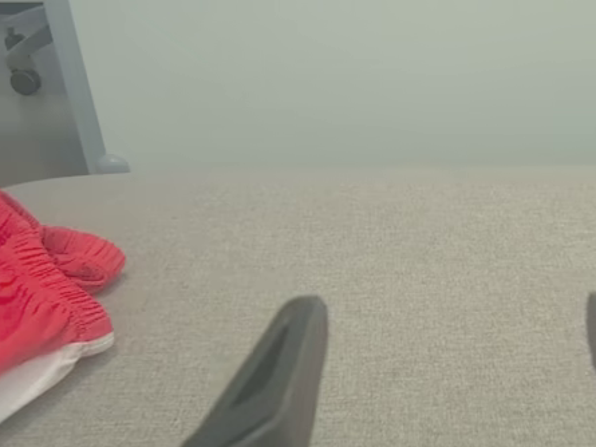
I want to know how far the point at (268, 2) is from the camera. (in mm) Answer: around 787 millimeters
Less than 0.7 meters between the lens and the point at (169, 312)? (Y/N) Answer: Y
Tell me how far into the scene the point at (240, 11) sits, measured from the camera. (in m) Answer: around 0.798 meters
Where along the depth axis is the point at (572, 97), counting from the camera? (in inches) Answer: around 30.5 inches
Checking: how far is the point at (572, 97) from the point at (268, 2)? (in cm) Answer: around 37.4 centimeters
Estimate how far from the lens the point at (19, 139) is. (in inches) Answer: around 71.7 inches
